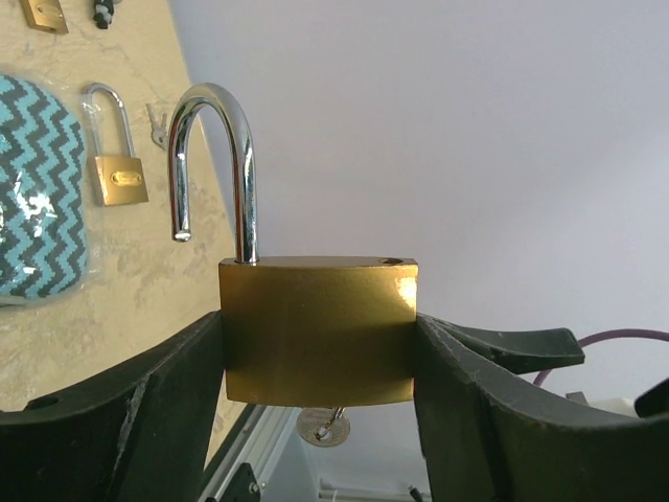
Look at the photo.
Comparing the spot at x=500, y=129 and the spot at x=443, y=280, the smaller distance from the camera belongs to the spot at x=500, y=129.
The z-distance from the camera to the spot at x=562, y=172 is 51.0 centimeters.
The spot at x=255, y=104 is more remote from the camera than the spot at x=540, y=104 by 7.9 centimeters.
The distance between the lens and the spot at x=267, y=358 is 13.5 centimeters.
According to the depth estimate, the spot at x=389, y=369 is 13.8 centimeters from the camera.
